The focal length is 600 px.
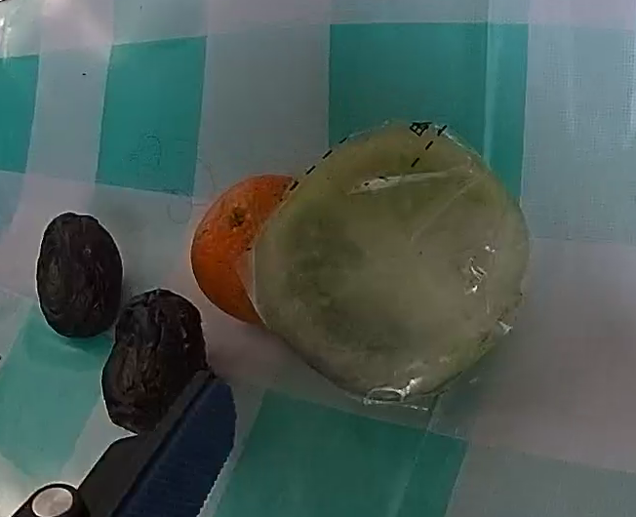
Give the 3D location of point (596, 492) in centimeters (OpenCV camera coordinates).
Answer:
(5.9, 5.4, 11.6)

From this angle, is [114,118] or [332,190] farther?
[114,118]

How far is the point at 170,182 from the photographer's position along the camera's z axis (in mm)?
216

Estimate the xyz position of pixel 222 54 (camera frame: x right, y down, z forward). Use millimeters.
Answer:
(-34, -68, 195)

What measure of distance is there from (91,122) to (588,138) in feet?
0.641

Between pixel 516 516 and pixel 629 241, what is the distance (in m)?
0.074

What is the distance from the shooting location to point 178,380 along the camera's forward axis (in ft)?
0.498

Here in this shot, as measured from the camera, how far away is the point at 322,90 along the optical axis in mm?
173

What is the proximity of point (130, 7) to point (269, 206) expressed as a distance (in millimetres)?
121

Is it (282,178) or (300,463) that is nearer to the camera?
(300,463)

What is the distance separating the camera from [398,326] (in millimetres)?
125

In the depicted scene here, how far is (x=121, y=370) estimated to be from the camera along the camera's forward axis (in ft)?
0.519

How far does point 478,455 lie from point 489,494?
0.010 meters

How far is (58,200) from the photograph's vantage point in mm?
248

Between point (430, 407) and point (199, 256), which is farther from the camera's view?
point (199, 256)

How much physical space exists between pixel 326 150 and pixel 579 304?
0.085 metres

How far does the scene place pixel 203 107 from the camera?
0.669 ft

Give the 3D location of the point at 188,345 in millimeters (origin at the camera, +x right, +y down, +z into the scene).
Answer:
(-34, 23, 155)

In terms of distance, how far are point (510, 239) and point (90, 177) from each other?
180 mm

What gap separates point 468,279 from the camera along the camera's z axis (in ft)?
0.421

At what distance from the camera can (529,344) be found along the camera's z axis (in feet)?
0.465

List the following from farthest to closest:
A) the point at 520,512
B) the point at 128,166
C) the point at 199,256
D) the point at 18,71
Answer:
the point at 18,71, the point at 128,166, the point at 199,256, the point at 520,512

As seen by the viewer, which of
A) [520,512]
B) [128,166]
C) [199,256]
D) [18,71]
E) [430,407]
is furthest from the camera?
[18,71]
